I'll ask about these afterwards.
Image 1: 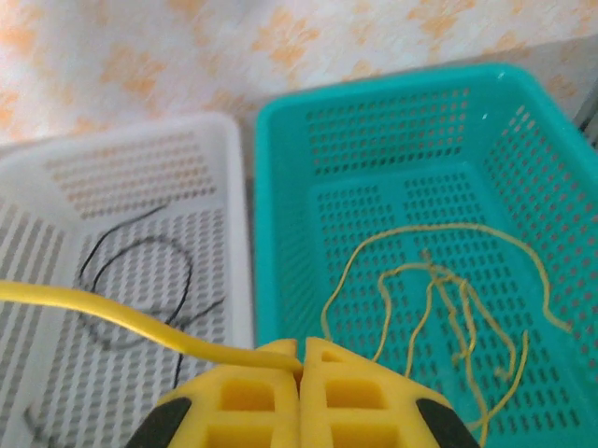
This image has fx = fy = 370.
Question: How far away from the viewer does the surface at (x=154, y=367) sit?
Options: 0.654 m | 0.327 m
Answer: 0.327 m

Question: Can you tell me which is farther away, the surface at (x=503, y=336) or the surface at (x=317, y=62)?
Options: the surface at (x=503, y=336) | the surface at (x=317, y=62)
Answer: the surface at (x=317, y=62)

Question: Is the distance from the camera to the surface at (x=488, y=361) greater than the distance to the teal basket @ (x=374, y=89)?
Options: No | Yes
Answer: No

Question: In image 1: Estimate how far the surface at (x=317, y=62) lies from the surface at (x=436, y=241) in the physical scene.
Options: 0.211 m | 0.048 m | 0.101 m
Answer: 0.211 m

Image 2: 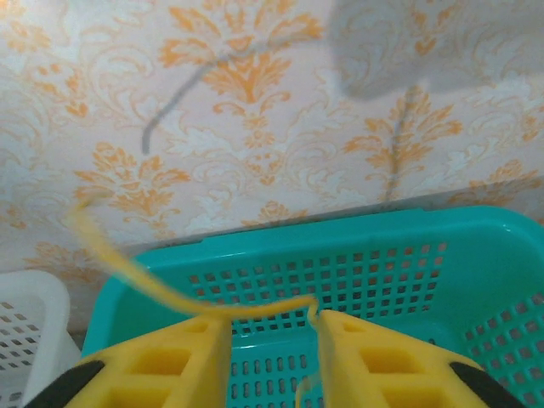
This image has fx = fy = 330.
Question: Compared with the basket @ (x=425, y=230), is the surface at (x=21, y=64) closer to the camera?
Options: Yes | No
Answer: Yes

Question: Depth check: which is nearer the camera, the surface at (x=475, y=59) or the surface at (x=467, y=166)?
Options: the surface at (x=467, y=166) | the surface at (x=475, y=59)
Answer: the surface at (x=475, y=59)

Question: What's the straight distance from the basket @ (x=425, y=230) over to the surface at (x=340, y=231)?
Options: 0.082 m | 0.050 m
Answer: 0.050 m

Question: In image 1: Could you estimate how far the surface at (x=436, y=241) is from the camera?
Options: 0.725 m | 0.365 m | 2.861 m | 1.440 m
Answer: 0.365 m

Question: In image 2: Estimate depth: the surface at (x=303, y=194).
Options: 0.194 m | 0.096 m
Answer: 0.194 m

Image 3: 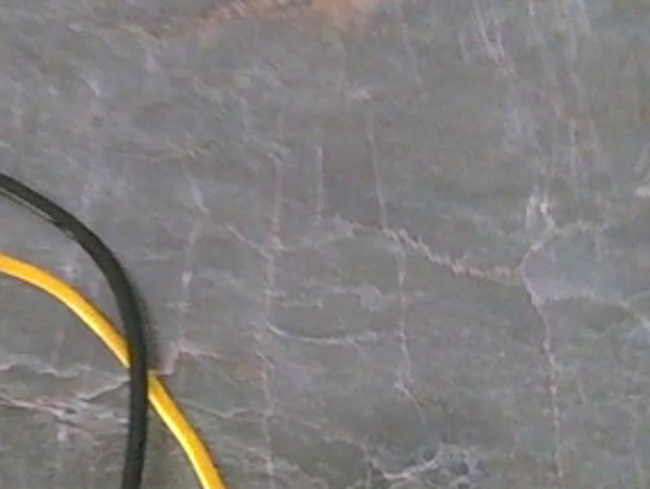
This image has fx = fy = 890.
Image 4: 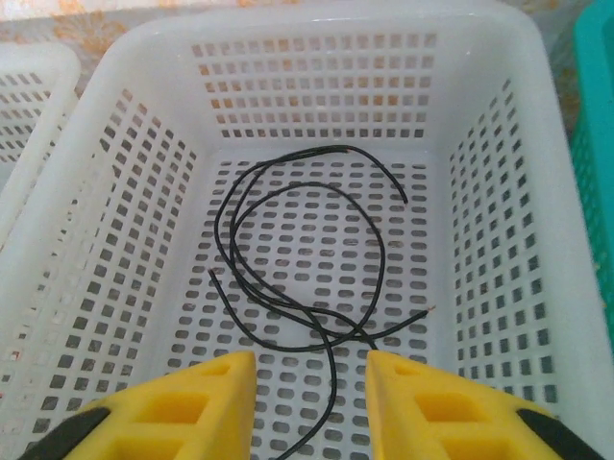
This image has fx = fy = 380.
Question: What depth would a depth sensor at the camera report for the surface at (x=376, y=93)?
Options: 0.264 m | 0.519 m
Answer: 0.264 m

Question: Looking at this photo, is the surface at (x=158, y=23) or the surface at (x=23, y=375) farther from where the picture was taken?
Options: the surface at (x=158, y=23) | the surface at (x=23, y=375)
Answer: the surface at (x=158, y=23)

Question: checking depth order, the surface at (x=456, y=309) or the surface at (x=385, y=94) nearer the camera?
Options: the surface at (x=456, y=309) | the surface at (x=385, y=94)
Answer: the surface at (x=456, y=309)

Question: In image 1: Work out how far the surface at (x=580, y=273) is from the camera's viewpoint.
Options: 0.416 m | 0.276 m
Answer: 0.276 m

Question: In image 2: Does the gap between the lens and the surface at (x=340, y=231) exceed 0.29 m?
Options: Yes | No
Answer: No

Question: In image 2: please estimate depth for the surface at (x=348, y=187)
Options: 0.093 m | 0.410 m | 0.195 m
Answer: 0.195 m

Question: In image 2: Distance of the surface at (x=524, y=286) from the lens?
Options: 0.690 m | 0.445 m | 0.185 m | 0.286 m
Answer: 0.185 m

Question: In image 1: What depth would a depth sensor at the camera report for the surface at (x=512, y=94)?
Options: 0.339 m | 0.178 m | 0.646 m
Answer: 0.339 m

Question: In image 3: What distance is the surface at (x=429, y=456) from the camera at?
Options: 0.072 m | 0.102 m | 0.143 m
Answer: 0.143 m

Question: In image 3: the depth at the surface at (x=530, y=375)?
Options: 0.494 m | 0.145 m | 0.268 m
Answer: 0.145 m

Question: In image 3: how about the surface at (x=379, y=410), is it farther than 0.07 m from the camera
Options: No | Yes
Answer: Yes

